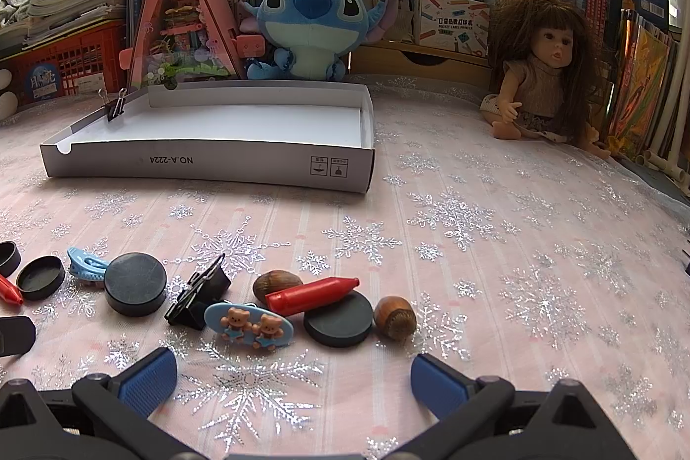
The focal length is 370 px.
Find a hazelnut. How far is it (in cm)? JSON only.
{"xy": [395, 316], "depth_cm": 16.1}
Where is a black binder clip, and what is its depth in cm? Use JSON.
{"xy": [198, 294], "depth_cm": 16.7}
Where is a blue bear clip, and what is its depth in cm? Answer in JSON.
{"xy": [249, 325], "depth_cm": 15.9}
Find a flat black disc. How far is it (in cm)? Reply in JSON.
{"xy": [339, 324], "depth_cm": 16.8}
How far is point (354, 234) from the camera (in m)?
0.23
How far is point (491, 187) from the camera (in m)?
0.29
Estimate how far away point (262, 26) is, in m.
0.42
